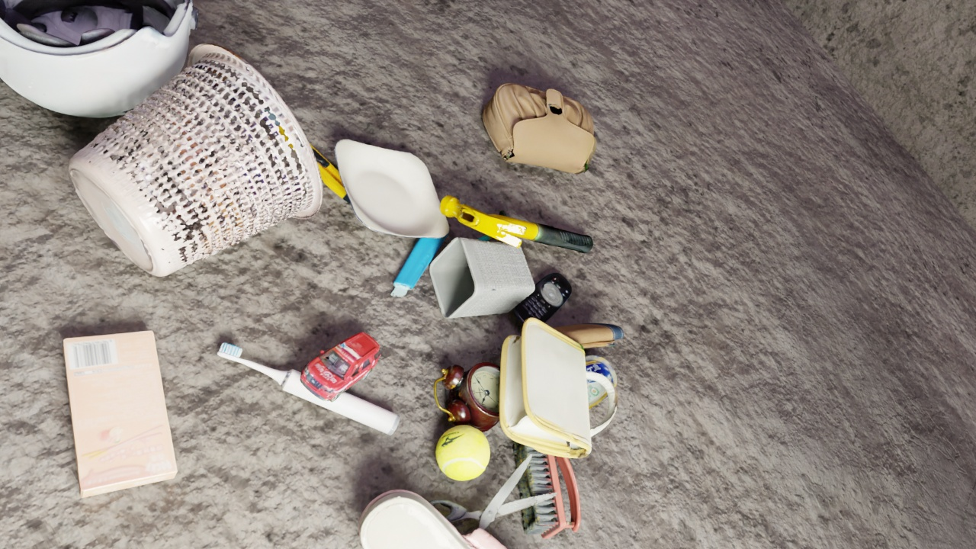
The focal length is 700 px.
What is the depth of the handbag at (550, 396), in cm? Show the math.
Edge pixels: (543, 322), (543, 453)
Real size across the line of sight ≈ 17.0 cm
Apparent size = 453 - 322 = 131 px
Distance from the camera = focal length · real size / apparent size = 700 · 17.0 / 131 = 90.8 cm
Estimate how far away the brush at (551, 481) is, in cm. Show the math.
Edge pixels: (531, 448), (543, 538)
Real size across the line of sight ≈ 11.5 cm
Apparent size = √((543 - 531)² + (538 - 448)²) = 91 px
Distance from the camera = focal length · real size / apparent size = 700 · 11.5 / 91 = 88.5 cm
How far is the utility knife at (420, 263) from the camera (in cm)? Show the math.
Edge pixels: (432, 237), (396, 297)
Real size across the line of sight ≈ 9.8 cm
Apparent size = √((432 - 396)² + (297 - 237)²) = 70 px
Distance from the camera = focal length · real size / apparent size = 700 · 9.8 / 70 = 98.0 cm
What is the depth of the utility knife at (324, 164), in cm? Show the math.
Edge pixels: (272, 114), (349, 203)
Real size across the line of sight ≈ 16.6 cm
Apparent size = √((349 - 272)² + (203 - 114)²) = 118 px
Distance from the camera = focal length · real size / apparent size = 700 · 16.6 / 118 = 98.5 cm
